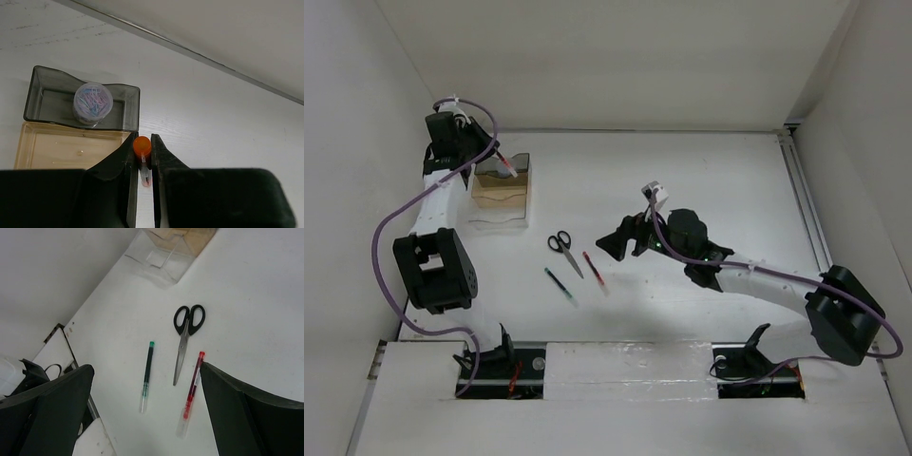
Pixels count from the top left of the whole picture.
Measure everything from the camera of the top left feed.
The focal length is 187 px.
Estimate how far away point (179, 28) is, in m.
0.420
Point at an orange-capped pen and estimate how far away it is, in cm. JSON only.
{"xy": [141, 146], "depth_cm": 11.0}
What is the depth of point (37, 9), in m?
0.326
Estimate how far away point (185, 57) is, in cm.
46.5
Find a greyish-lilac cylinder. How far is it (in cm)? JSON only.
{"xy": [93, 101], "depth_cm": 29.6}
